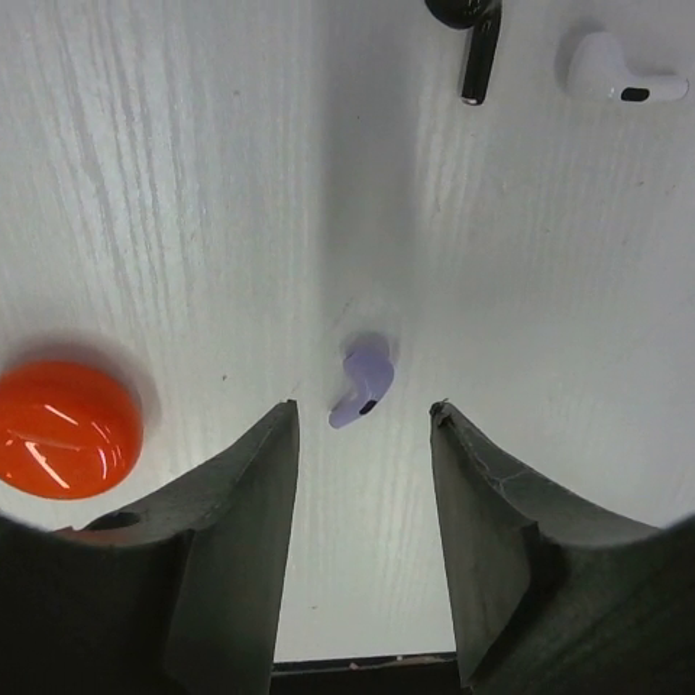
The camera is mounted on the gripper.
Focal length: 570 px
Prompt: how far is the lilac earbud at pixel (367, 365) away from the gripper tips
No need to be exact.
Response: The gap is 0.03m.

